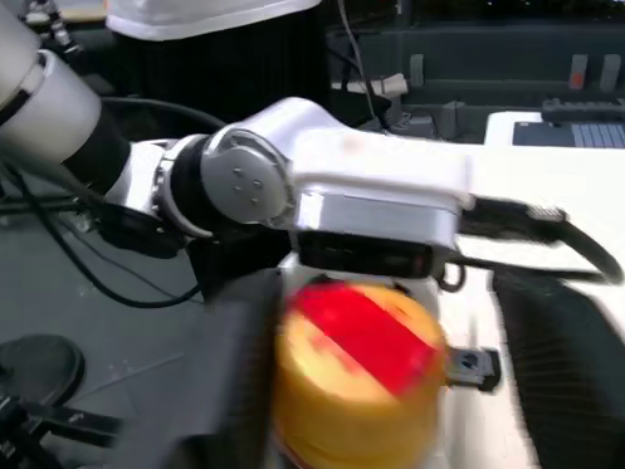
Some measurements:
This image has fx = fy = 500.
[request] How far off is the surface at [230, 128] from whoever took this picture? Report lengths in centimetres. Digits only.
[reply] 26.2
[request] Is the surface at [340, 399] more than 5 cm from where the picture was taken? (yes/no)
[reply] yes
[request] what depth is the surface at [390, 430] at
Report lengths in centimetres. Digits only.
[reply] 8.0
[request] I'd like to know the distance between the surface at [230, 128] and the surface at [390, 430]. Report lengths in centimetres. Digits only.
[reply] 21.0
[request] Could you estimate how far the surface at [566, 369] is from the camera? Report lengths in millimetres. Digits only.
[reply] 71
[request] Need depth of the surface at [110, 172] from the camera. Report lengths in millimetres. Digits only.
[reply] 321
